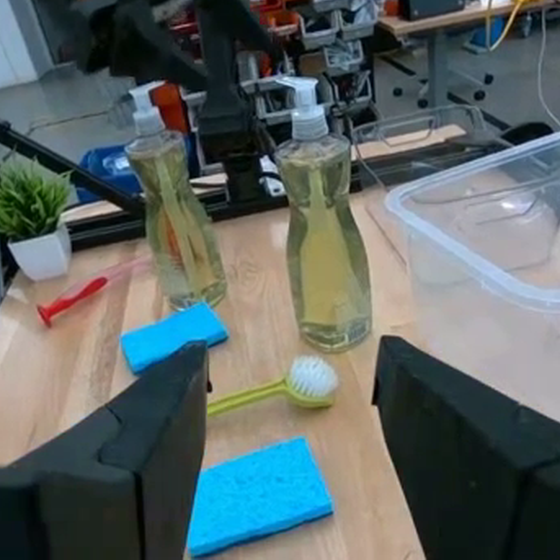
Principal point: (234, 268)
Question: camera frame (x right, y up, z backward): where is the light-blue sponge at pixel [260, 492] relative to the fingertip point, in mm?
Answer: (7, -141, -268)

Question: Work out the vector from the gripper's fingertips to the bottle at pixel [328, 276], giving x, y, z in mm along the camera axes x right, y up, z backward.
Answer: (71, 12, -360)

